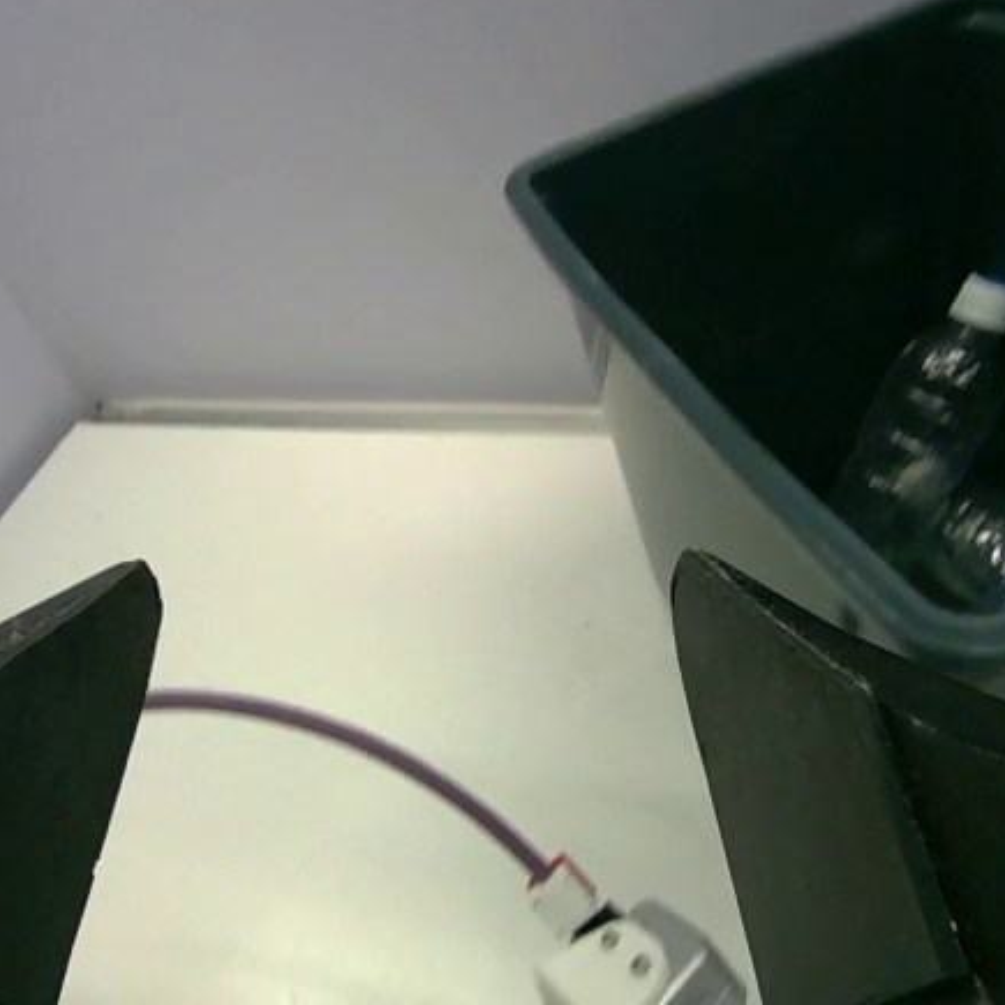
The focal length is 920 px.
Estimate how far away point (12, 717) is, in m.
0.100
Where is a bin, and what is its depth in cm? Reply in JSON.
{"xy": [752, 241], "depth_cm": 48.7}
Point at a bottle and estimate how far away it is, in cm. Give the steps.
Location: (936, 405)
Edge pixels: (882, 386), (981, 441)
Size in the image = sqrt((981 - 882)**2 + (441 - 386)**2) = 113 px
Physical size ~ 6.3 cm
Distance from the camera = focal length * physical size / size in the image = 920 * 6.3 / 113 = 51.3 cm
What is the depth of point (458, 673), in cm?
65.4
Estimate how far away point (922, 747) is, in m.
0.072
